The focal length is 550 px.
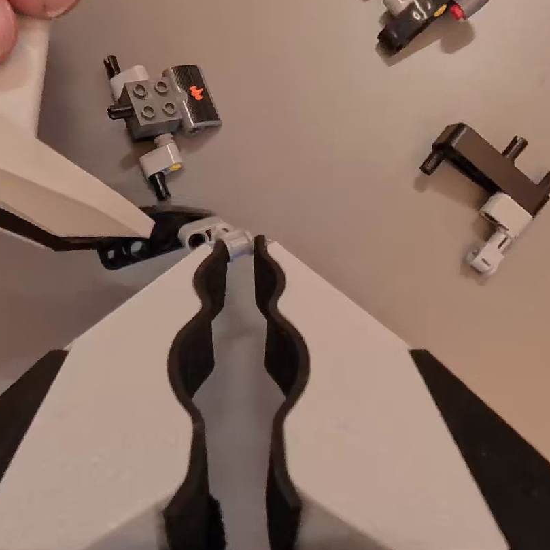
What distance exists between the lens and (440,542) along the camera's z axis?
65 mm

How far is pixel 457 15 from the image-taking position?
0.603ft

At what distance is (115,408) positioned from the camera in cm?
8.0

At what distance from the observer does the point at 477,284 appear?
7.51 inches

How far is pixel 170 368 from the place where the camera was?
0.290 feet

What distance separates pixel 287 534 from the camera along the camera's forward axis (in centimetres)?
7.5

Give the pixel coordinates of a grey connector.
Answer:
[224, 236]

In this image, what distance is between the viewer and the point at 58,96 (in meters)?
0.213

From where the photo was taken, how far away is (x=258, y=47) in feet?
0.668
